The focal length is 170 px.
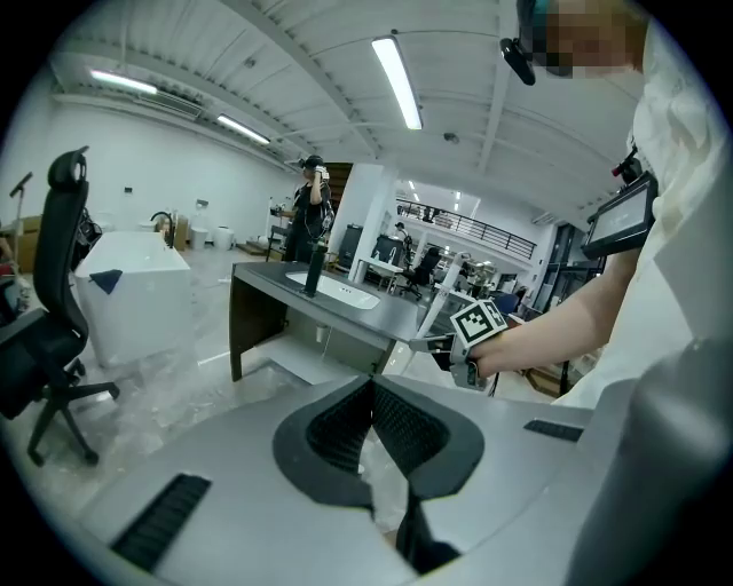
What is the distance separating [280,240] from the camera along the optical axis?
3.817 m

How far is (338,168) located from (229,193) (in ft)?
8.859

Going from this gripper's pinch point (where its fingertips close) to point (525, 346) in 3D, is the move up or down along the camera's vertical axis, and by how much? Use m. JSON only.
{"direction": "down", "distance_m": 0.035}

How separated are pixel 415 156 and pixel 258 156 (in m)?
3.635

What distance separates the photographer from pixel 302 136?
109.37 inches

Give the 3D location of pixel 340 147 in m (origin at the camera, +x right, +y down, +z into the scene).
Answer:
(-0.559, -2.970, 2.945)

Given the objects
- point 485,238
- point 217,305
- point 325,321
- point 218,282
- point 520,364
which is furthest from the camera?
point 485,238

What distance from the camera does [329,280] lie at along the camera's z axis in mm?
961

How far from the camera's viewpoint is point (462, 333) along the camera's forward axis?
11.10 inches

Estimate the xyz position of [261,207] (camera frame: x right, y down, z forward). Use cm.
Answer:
(-293.0, -229.8, 407.8)

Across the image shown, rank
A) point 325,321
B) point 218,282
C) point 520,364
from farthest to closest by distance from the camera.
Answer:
1. point 218,282
2. point 325,321
3. point 520,364

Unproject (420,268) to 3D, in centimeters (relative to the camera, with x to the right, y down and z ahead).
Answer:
(108.7, -45.8, 344.5)

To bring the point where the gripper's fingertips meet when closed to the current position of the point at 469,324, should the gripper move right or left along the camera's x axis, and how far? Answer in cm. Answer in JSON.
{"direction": "right", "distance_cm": 17.1}

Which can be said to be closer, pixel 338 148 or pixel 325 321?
pixel 325 321

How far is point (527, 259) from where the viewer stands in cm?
540.9

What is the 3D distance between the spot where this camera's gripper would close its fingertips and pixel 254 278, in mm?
721

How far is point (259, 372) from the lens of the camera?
3.225ft

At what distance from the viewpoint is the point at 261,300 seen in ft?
2.931

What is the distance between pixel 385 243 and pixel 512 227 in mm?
5557

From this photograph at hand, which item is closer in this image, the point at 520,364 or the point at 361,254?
the point at 520,364

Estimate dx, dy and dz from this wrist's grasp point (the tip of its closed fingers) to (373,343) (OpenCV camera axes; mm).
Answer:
(12, 121, 440)

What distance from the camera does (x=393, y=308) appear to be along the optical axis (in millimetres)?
770

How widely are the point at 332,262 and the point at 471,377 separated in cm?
313.2

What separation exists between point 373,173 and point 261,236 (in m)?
3.499

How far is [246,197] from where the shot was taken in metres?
3.578

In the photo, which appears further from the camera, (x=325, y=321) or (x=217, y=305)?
(x=217, y=305)

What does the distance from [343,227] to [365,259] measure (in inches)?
43.15
